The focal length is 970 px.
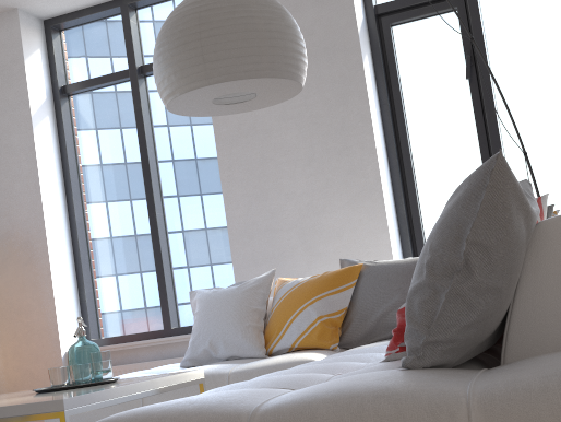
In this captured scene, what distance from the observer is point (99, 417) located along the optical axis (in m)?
4.24

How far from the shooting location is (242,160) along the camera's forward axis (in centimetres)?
610

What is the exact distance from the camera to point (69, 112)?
7.01m

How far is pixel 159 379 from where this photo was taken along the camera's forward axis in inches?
131

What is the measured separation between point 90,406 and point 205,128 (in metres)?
4.03

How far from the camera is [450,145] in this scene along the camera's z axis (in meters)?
6.20

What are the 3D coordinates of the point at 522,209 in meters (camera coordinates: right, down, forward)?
(0.50, 0.00, 2.08)

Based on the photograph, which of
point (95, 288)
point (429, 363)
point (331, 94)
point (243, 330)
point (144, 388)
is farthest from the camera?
point (95, 288)

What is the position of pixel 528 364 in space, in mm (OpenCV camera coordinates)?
(456, 284, 1819)

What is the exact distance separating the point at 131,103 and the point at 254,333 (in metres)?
2.71

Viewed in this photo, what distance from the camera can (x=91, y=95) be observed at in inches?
275

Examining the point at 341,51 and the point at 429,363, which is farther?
the point at 341,51

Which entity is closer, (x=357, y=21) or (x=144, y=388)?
(x=144, y=388)

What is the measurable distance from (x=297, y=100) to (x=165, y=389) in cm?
301

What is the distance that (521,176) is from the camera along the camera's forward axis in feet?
19.9

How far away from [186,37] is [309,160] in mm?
2502

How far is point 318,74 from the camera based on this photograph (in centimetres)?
600

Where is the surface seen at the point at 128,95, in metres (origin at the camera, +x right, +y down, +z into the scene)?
(-1.09, -0.82, 6.89)

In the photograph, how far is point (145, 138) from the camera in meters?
6.69

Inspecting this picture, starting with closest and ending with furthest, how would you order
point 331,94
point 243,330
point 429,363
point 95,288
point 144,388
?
point 429,363
point 144,388
point 243,330
point 331,94
point 95,288

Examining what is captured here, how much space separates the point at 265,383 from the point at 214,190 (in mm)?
4291

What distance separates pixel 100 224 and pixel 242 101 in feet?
10.1
